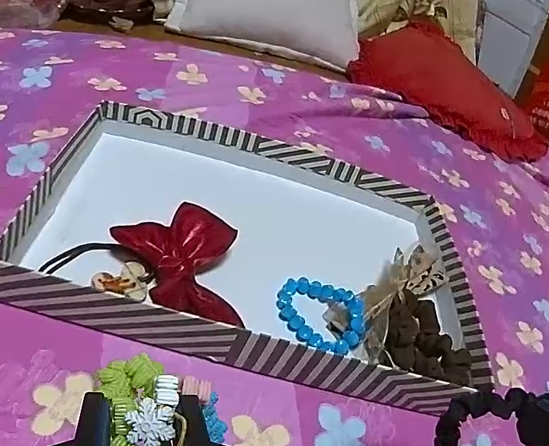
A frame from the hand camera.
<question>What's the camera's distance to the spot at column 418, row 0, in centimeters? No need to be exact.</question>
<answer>104 cm</answer>
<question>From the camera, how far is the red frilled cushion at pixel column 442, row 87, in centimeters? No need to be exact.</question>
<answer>84 cm</answer>
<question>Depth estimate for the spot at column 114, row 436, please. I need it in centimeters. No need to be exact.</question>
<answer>10 cm</answer>
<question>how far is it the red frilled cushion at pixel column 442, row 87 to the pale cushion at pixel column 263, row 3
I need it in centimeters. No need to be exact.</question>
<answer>38 cm</answer>
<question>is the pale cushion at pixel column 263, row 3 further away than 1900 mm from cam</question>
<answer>nope</answer>
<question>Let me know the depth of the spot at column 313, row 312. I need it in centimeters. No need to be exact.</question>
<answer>33 cm</answer>
